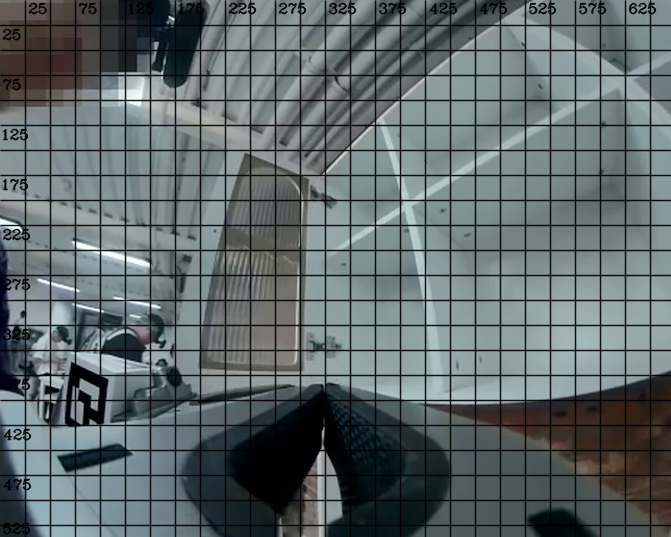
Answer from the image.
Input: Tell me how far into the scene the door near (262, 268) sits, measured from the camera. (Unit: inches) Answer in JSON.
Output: {"value_in": 18.6}
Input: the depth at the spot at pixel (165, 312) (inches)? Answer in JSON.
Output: {"value_in": 141.3}
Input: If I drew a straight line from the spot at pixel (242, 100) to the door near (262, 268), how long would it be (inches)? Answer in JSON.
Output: {"value_in": 58.5}
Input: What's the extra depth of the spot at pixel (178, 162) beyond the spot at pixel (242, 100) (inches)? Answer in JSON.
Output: {"value_in": 14.2}
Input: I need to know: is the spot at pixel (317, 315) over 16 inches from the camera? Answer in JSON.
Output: {"value": true}
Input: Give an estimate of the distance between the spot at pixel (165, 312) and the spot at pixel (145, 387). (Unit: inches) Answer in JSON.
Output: {"value_in": 188.5}
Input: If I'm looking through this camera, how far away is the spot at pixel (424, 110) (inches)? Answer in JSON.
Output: {"value_in": 19.0}
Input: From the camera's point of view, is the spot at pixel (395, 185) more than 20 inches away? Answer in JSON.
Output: {"value": true}
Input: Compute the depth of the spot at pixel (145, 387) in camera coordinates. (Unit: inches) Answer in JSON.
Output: {"value_in": 4.9}
